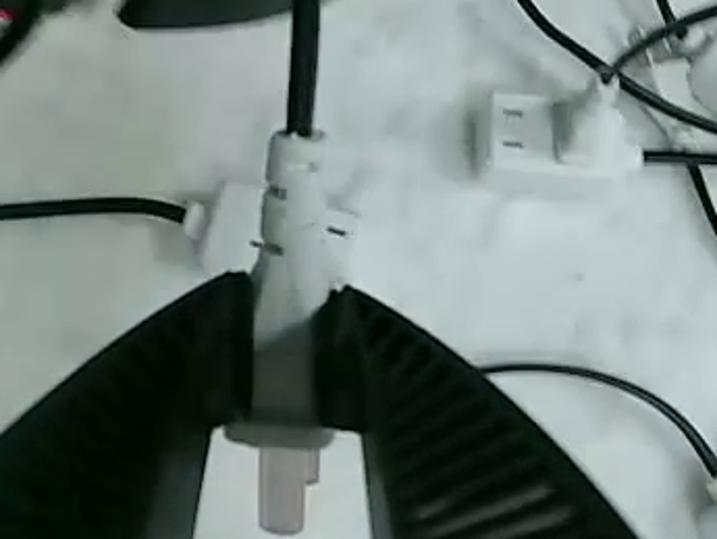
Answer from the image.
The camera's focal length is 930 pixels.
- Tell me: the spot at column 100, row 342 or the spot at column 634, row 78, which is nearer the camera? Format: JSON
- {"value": "spot at column 100, row 342"}
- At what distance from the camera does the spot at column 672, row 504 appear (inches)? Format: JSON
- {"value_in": 12.1}
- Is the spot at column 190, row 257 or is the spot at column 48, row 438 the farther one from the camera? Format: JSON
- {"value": "spot at column 190, row 257"}
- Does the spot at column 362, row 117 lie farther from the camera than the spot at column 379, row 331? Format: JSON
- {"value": true}
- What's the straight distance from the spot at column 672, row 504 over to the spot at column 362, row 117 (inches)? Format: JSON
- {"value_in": 6.4}
